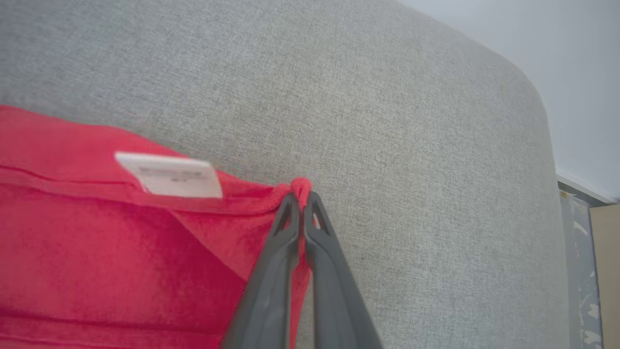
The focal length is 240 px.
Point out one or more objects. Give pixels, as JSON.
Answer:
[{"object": "white label", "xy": [169, 177]}]

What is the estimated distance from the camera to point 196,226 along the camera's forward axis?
118mm

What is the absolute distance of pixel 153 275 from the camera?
11.2 cm

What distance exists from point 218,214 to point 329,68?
0.13 m

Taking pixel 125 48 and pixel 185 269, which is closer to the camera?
pixel 185 269

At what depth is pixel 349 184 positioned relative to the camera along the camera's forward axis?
15.9 centimetres

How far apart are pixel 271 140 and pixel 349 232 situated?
0.08m

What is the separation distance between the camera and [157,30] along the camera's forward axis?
147 mm

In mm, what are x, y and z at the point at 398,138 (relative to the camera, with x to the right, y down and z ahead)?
(67, -42, 182)

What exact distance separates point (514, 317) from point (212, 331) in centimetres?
21.9

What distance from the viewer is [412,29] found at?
226 mm

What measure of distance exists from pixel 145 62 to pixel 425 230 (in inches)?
8.29

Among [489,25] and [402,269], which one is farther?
[489,25]

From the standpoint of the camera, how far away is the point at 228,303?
0.12 m

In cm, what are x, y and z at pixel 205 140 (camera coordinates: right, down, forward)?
(-6.1, -3.0, 13.7)

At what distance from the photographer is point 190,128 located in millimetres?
137

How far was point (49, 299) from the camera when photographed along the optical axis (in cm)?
9.9

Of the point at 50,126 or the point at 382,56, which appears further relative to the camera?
the point at 382,56
